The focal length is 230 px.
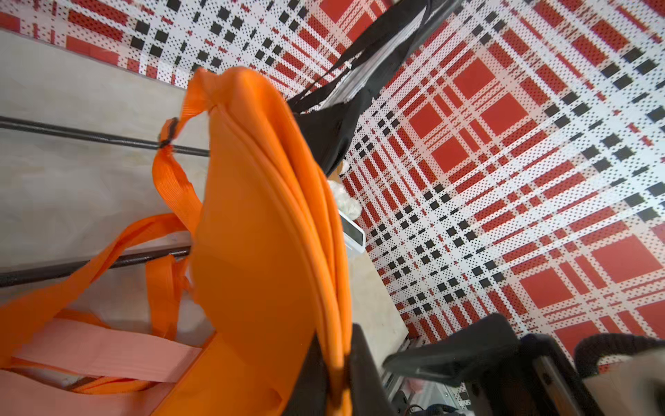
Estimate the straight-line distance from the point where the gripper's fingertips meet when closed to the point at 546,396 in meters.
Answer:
0.14

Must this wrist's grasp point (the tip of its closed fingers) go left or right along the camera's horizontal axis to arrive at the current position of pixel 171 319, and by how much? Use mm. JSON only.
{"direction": "left", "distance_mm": 197}

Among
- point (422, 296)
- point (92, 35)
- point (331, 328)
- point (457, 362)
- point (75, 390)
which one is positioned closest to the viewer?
point (331, 328)

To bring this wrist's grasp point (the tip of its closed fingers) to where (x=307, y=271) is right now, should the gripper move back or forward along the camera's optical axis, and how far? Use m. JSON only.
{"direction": "back", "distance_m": 0.020}

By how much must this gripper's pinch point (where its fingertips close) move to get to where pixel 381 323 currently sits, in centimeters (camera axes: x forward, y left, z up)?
(49.6, -11.6, -23.0)

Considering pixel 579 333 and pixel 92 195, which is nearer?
pixel 92 195

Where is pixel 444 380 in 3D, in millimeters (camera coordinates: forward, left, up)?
(152, -71, -107)

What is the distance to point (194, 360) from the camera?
0.26 metres

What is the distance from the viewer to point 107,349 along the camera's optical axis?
0.23m

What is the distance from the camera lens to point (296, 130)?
8.3cm

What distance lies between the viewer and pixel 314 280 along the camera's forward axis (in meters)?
0.07

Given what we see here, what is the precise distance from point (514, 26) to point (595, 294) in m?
0.58

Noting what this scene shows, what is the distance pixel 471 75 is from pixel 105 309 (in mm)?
801

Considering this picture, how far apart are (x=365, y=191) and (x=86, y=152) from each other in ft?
2.07

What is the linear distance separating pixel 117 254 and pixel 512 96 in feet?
2.54

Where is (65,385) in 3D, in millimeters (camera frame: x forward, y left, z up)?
(210, 244, -151)

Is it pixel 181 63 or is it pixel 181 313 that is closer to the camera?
pixel 181 313

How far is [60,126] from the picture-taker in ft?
1.02

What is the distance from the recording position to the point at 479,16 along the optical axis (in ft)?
1.90

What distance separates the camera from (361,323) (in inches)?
21.09

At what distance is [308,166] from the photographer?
0.08 metres

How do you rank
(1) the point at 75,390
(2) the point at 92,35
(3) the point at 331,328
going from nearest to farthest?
(3) the point at 331,328, (1) the point at 75,390, (2) the point at 92,35

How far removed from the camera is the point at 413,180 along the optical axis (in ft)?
2.24

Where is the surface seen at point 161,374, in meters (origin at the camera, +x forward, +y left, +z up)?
(0.238, 0.178, -0.161)

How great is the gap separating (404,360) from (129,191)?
40.5cm

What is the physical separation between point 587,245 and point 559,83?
1.079ft

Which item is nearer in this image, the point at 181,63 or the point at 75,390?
the point at 75,390
